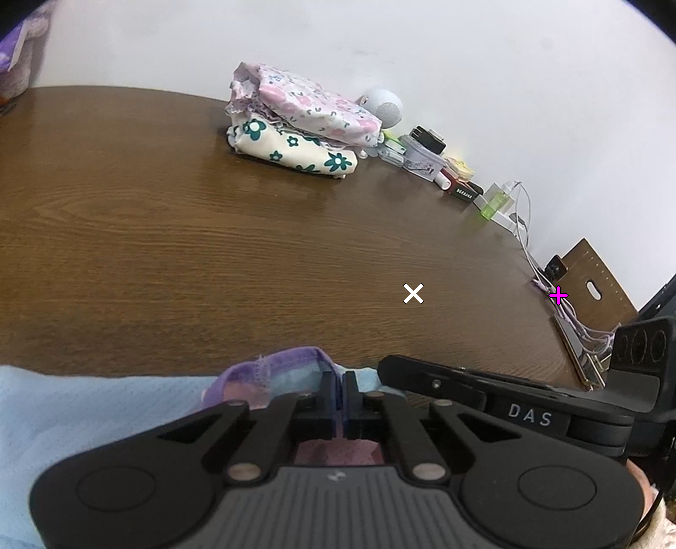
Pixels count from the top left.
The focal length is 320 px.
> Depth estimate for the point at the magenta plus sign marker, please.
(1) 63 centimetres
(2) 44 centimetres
(1)
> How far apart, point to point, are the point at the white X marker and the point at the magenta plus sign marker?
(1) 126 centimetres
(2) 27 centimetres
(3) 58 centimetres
(3)
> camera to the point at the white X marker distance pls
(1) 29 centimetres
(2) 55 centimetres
(1)
